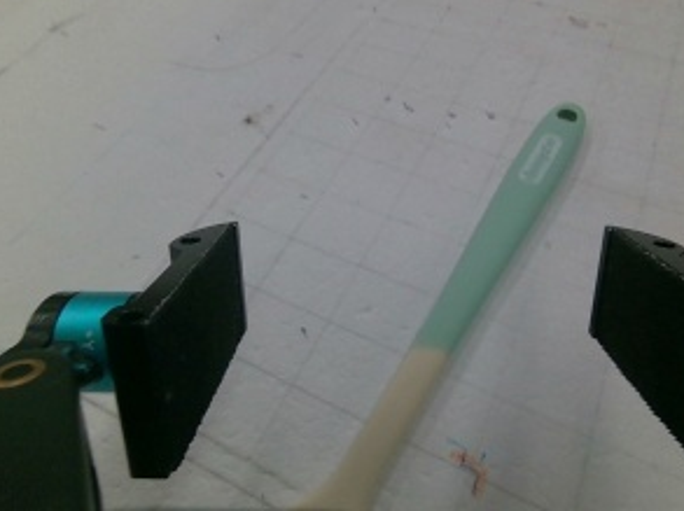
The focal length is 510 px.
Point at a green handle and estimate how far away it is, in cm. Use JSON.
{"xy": [545, 157], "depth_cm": 17.3}
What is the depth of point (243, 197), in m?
0.167
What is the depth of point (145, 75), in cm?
20.7
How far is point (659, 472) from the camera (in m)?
0.116
